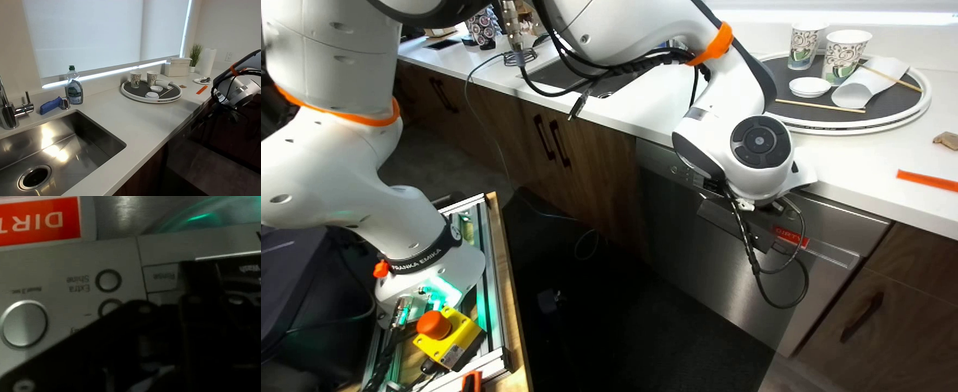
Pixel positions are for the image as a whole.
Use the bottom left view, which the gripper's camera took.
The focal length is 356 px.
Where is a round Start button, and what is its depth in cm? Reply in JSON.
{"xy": [24, 324], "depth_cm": 16.7}
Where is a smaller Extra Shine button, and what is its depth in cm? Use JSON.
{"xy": [107, 281], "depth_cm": 17.8}
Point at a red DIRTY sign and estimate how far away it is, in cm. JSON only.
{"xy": [11, 223], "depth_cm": 21.2}
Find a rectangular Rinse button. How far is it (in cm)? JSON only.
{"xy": [160, 276], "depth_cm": 18.0}
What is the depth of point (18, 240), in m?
0.204
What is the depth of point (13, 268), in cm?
18.4
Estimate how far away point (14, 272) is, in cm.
18.2
